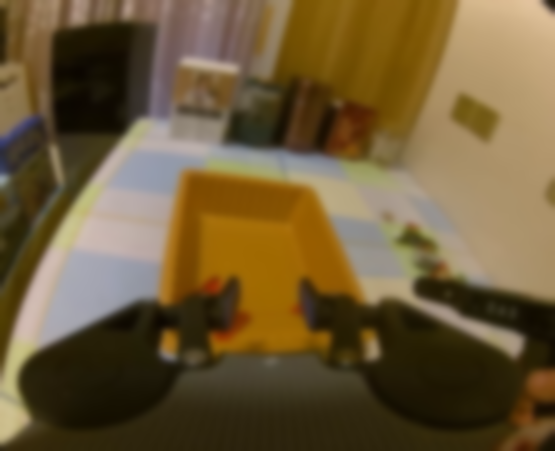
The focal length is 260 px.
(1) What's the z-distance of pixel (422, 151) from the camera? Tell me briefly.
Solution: 72 centimeters from the camera.
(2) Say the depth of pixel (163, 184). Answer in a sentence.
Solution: I'd estimate 43 centimeters.
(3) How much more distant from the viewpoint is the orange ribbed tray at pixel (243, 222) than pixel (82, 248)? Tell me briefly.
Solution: Approximately 13 centimeters.
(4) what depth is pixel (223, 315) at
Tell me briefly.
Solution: Looks like 9 centimeters.
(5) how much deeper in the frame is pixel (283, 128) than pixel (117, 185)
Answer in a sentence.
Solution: It's 24 centimeters farther away.
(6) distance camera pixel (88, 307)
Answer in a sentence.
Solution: Its depth is about 23 centimeters.
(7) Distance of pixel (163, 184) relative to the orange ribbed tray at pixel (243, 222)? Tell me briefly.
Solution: About 16 centimeters apart.
